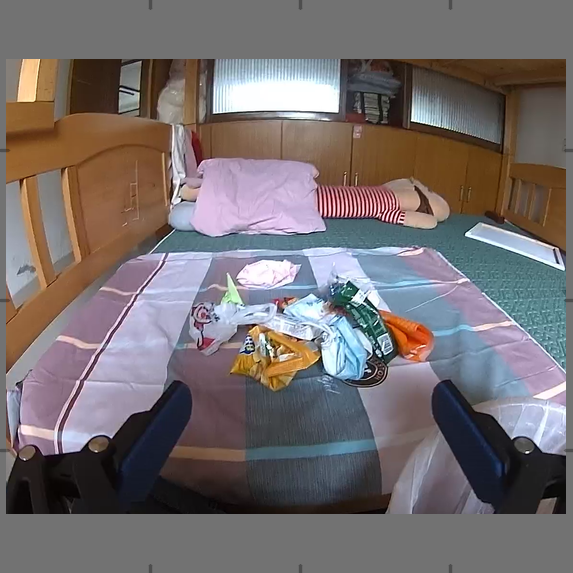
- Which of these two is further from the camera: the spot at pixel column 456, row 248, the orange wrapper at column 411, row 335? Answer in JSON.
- {"estimate": "spot at pixel column 456, row 248"}
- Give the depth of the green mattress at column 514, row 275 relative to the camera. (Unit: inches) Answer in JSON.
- {"estimate_in": 29.0}
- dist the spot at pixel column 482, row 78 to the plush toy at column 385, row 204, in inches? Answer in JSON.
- {"estimate_in": 46.2}
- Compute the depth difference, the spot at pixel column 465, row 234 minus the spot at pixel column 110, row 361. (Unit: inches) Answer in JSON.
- {"estimate_in": 27.4}
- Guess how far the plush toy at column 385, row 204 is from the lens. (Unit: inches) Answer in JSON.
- {"estimate_in": 48.4}
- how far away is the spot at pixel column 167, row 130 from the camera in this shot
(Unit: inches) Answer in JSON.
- {"estimate_in": 41.1}
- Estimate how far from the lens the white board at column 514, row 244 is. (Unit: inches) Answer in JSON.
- {"estimate_in": 40.6}
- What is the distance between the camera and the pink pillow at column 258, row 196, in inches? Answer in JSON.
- {"estimate_in": 42.3}
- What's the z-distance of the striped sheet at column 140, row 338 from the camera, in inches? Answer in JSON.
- {"estimate_in": 19.0}
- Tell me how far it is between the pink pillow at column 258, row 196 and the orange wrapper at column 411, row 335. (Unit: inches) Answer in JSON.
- {"estimate_in": 32.7}
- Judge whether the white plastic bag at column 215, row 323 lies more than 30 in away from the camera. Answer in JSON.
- {"estimate": false}
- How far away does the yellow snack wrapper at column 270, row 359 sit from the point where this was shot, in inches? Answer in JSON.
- {"estimate_in": 15.1}
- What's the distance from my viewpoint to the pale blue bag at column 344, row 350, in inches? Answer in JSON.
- {"estimate_in": 15.4}
